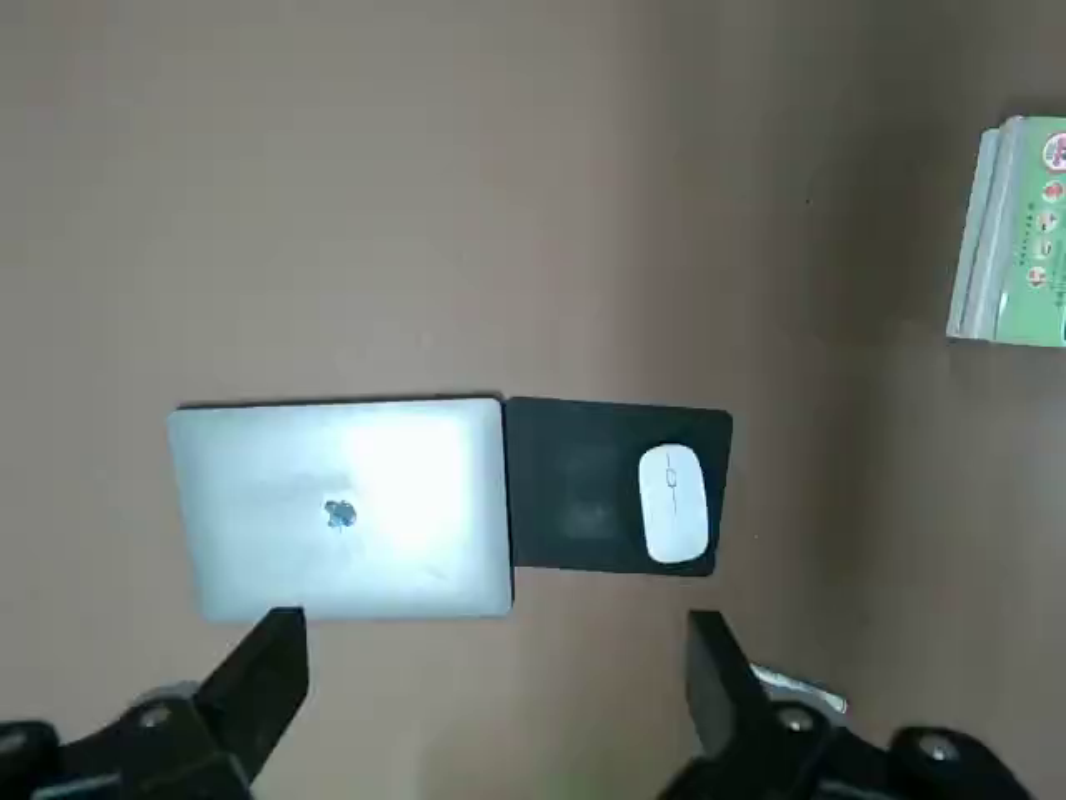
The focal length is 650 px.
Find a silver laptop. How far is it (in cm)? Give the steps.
Location: (353, 509)
Edges: (183, 518), (505, 506)
Apparent size = √((505 - 183)² + (518 - 506)²) = 322 px
True size ≈ 30.2 cm
Depth = focal length × true size / apparent size = 650 × 30.2 / 322 = 61.0 cm
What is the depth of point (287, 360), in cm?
58.1
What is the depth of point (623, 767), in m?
0.663
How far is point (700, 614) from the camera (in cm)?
13.5
